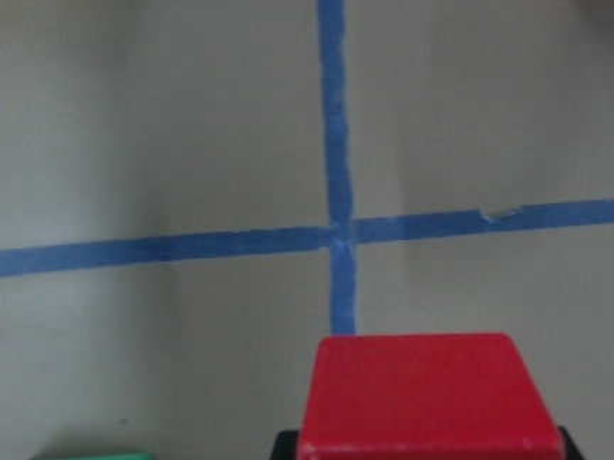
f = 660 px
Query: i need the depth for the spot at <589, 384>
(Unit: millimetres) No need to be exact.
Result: about 263mm
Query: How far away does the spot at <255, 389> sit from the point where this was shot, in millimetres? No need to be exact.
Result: about 264mm
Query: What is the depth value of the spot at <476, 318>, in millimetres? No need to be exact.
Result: about 258mm
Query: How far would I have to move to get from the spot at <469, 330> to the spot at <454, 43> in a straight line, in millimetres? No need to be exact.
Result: about 112mm
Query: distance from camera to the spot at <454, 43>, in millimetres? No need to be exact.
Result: about 240mm
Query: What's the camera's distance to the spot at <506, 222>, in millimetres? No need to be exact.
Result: about 252mm
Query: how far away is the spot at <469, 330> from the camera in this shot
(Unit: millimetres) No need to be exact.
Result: about 259mm
